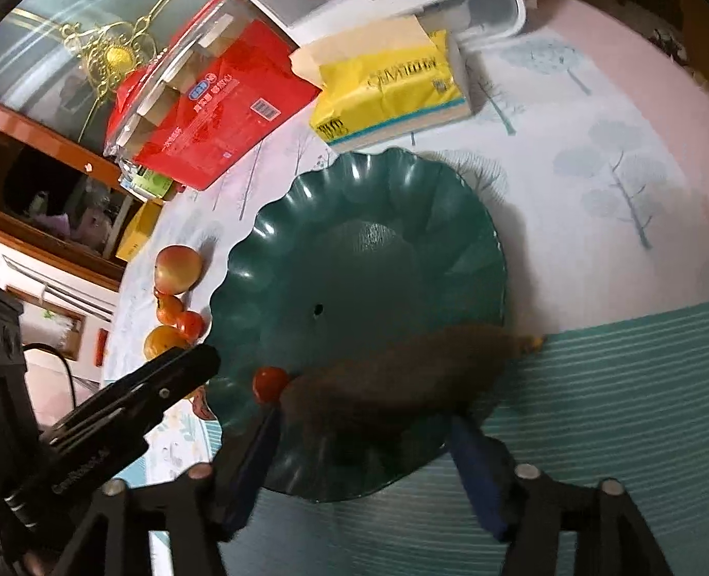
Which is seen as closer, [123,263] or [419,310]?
[419,310]

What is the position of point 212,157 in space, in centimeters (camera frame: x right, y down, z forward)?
(-22.2, -21.1, 43.2)

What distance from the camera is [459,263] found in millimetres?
162

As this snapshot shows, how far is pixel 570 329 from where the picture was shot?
12.7 centimetres

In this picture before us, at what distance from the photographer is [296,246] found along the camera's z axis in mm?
260

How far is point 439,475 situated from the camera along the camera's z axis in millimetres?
136

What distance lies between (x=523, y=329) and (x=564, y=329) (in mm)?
22

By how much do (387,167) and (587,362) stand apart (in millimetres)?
175

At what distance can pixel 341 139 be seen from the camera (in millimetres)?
266

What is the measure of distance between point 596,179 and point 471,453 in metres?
0.174

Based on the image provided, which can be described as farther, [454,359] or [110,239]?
[110,239]

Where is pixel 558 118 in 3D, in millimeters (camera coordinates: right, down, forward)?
(145, -129, 169)

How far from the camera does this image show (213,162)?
0.441 metres

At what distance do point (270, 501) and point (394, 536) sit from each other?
0.103 meters

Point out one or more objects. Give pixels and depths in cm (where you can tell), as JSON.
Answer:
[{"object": "dark green scalloped plate", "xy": [361, 260], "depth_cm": 21.0}, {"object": "dark overripe banana", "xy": [398, 378]}, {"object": "small red tomato", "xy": [270, 382], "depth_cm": 19.1}]

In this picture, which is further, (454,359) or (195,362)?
(195,362)

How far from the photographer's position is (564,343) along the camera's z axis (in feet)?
0.415

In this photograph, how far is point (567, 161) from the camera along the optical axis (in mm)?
156
